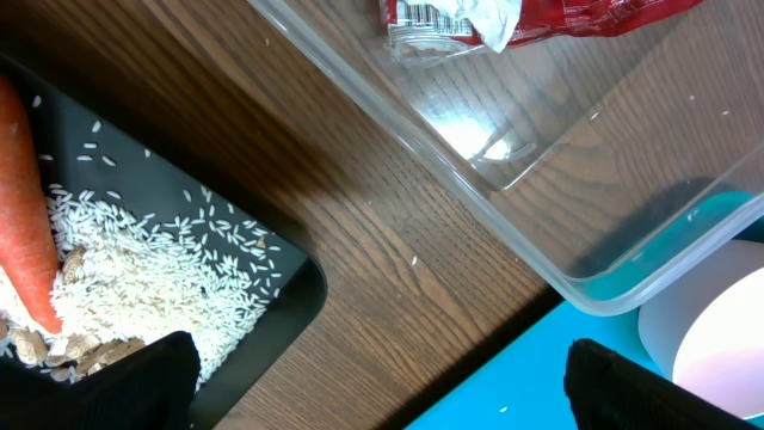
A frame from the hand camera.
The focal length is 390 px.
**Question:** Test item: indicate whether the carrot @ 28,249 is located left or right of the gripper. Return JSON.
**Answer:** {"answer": "left"}

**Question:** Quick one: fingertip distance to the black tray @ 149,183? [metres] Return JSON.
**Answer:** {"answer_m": 0.156}

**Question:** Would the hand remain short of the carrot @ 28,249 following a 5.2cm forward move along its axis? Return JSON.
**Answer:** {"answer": true}

